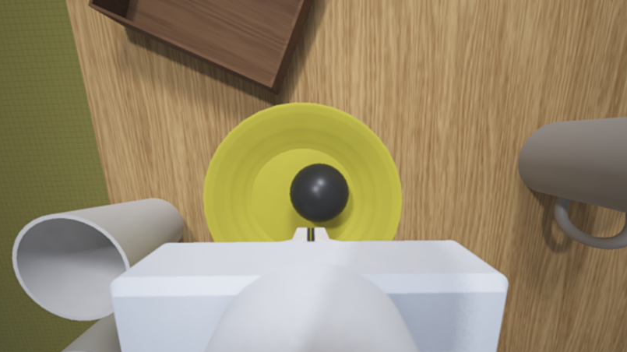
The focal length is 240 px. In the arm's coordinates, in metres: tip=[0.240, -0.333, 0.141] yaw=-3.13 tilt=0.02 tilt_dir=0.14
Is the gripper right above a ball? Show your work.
Ball: pixel (318, 192)
Going straight down, the gripper lands at: (312, 213)
Offset right in the picture ≈ 0.006 m
Offset up in the picture ≈ 0.019 m
Picture right, in the arm's axes = (cos(yaw), sin(yaw)) = (cos(-3.13), sin(-3.13)) = (-1.000, -0.012)
Picture up, in the arm's axes = (-sin(yaw), cos(yaw)) = (0.012, -1.000)
Move = offset right × picture right + offset up × picture up = 0.006 × (-1.000, -0.012) + 0.019 × (0.012, -1.000) = (-0.006, -0.019) m
Goal = tip + move = (0.240, -0.333) + (-0.006, -0.019) = (0.234, -0.352) m
Length of the move = √((-0.006)² + (-0.019)²) = 0.01992 m
Lined up (within 0.02 m)? 0.01992 < 0.02, so yes
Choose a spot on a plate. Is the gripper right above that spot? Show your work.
Plate: pixel (272, 163)
Going straight down, the gripper lands at: (312, 213)
Offset right in the picture ≈ -0.042 m
Offset up in the picture ≈ 0.037 m
Picture right, in the arm's axes = (cos(yaw), sin(yaw)) = (cos(-3.13), sin(-3.13)) = (-1.000, -0.012)
Picture up, in the arm's axes = (-sin(yaw), cos(yaw)) = (0.012, -1.000)
Move = offset right × picture right + offset up × picture up = -0.042 × (-1.000, -0.012) + 0.037 × (0.012, -1.000) = (0.042, -0.036) m
Goal = tip + move = (0.240, -0.333) + (0.042, -0.036) = (0.282, -0.369) m
Length of the move = √(0.042² + (-0.036)²) = 0.055 m
Lined up (within 0.02 m)? 0.055 ≥ 0.02, so no
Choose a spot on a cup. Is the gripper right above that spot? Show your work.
Cup: pixel (86, 256)
Going straight down, the gripper lands at: (312, 213)
Offset right in the picture ≈ -0.210 m
Offset up in the picture ≈ -0.044 m
Picture right, in the arm's axes = (cos(yaw), sin(yaw)) = (cos(-3.13), sin(-3.13)) = (-1.000, -0.012)
Picture up, in the arm's axes = (-sin(yaw), cos(yaw)) = (0.012, -1.000)
Move = offset right × picture right + offset up × picture up = -0.210 × (-1.000, -0.012) + (-0.044) × (0.012, -1.000) = (0.209, 0.047) m
Goal = tip + move = (0.240, -0.333) + (0.209, 0.047) = (0.449, -0.286) m
Length of the move = √(0.209² + 0.047²) = 0.214 m
Lined up (within 0.02 m)? 0.214 ≥ 0.02, so no
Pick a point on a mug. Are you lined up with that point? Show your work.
Mug: pixel (590, 172)
Going straight down, the gripper lands at: (312, 213)
Offset right in the picture ≈ 0.219 m
Offset up in the picture ≈ 0.036 m
Picture right, in the arm's axes = (cos(yaw), sin(yaw)) = (cos(-3.13), sin(-3.13)) = (-1.000, -0.012)
Picture up, in the arm's axes = (-sin(yaw), cos(yaw)) = (0.012, -1.000)
Move = offset right × picture right + offset up × picture up = 0.219 × (-1.000, -0.012) + 0.036 × (0.012, -1.000) = (-0.219, -0.039) m
Goal = tip + move = (0.240, -0.333) + (-0.219, -0.039) = (0.021, -0.372) m
Length of the move = √((-0.219)² + (-0.039)²) = 0.222 m
Lined up (within 0.02 m)? 0.222 ≥ 0.02, so no
